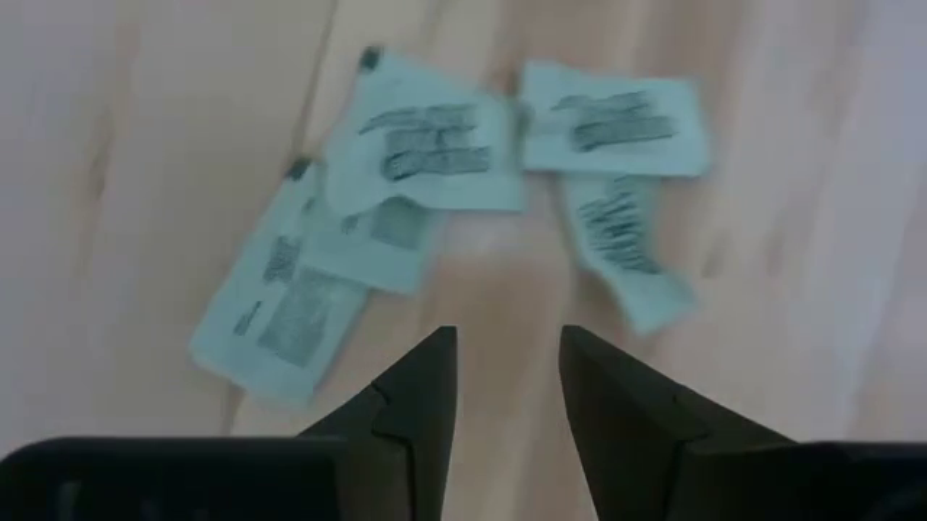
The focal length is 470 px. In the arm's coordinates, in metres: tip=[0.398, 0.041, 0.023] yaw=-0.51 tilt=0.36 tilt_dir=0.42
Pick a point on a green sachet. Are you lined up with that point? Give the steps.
Green sachet: at (610, 204)
Going straight down, the gripper lands at: (475, 317)
Gap right in the picture ~ 0.044 m
Gap up in the picture ~ 0.035 m
Picture right, in the arm's axes = (cos(yaw), sin(yaw)) = (cos(-0.51), sin(-0.51)) = (0.873, -0.488)
Picture up, in the arm's axes = (-sin(yaw), cos(yaw)) = (0.488, 0.873)
Move = gap right * picture right + gap up * picture up = 0.044 * (0.873, -0.488) + 0.035 * (0.488, 0.873) = (0.055, 0.009) m
New position = tip + move = (0.398, 0.041) + (0.055, 0.009) = (0.453, 0.050) m
Length of the move = sqrt(0.055**2 + 0.009**2) = 0.056 m
Lined up (within 0.02 m)? 0.056 >= 0.02, so no
